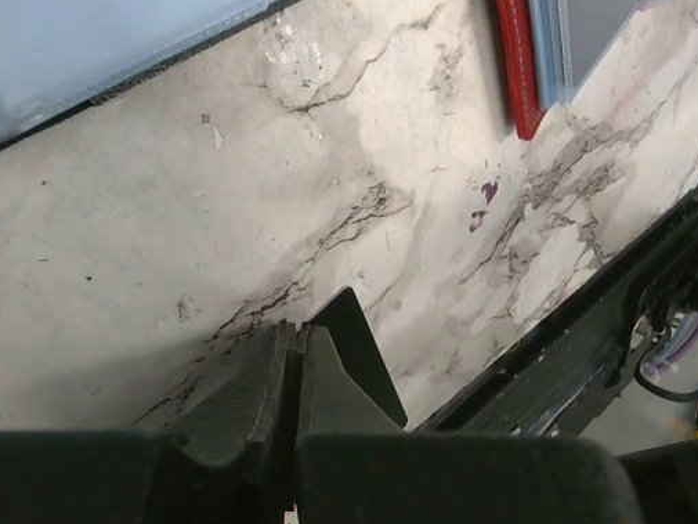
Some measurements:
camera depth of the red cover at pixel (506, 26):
155 mm.
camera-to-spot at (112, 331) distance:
116 mm.
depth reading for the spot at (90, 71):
86 mm.
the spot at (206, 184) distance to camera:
119 mm.
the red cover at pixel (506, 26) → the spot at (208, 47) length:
90 mm.
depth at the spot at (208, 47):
107 mm.
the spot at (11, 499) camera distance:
30 mm.
